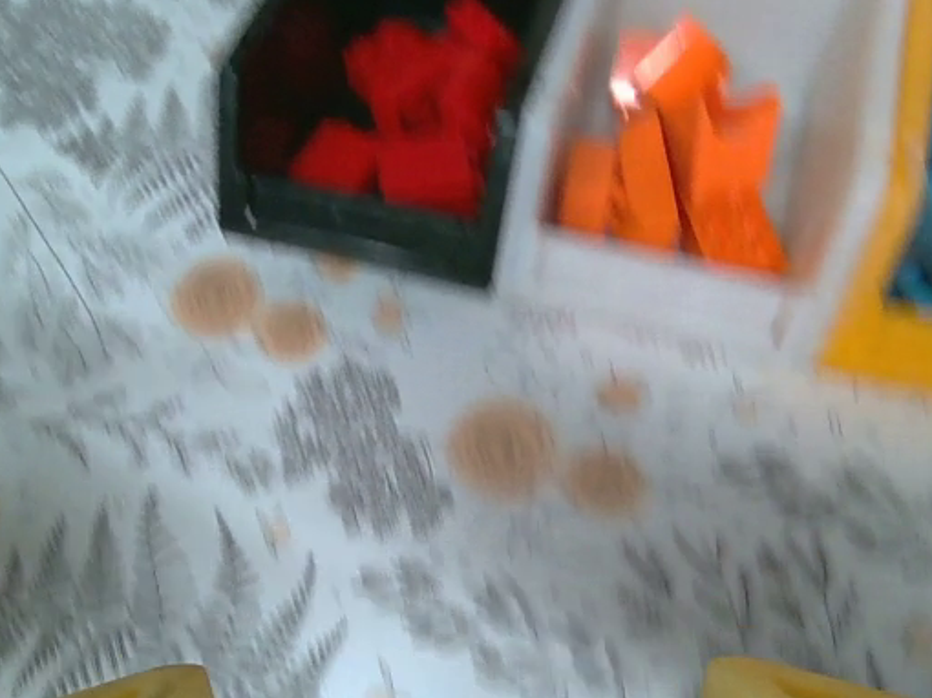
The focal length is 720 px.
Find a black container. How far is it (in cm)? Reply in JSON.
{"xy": [275, 99], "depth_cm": 29.8}
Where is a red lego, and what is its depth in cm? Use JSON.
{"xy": [337, 159], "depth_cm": 32.1}
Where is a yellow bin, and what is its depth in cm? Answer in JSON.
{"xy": [879, 340], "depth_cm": 24.5}
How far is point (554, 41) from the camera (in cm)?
26.1
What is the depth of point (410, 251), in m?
0.282
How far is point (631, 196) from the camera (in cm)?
28.7
